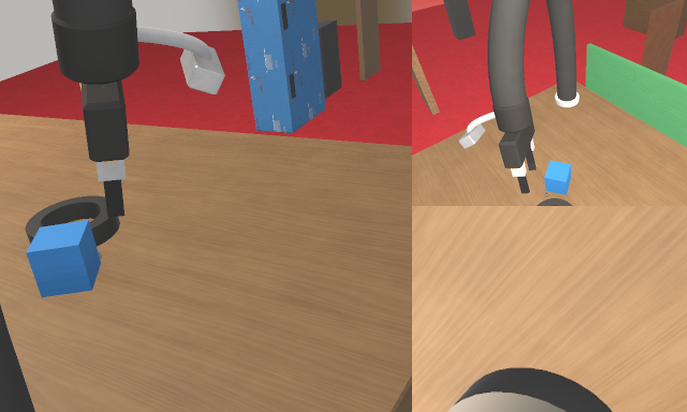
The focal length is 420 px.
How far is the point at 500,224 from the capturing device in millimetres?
201

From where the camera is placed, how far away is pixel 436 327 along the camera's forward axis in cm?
24.0

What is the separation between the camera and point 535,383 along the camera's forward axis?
0.215 meters

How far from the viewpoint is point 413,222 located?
8.54 inches

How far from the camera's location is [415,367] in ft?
0.848

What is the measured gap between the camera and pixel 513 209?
19.6cm

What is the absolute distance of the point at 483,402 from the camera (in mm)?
217
